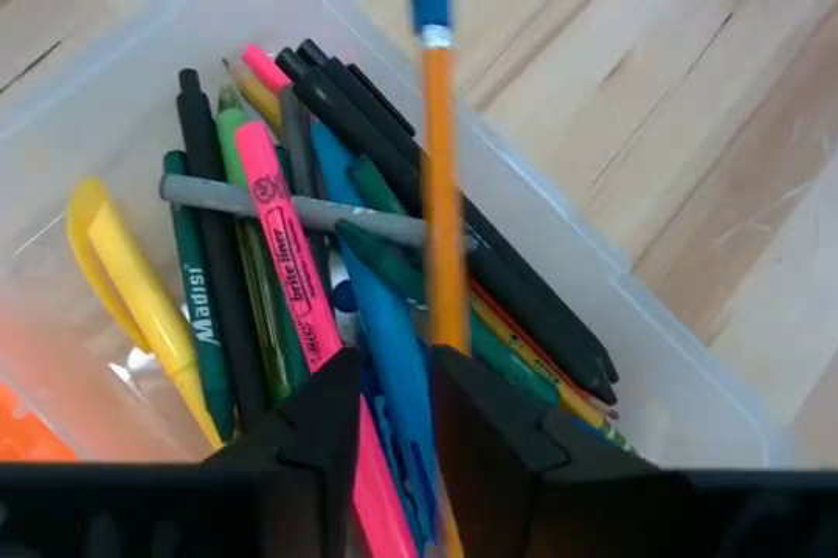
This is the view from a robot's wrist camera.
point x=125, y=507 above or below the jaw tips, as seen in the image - Below.
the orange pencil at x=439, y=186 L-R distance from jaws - 12 mm right.
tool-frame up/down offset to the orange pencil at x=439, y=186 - 35 mm up.
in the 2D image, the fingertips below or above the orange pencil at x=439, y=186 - Below.
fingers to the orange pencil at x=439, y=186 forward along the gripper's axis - 31 mm.
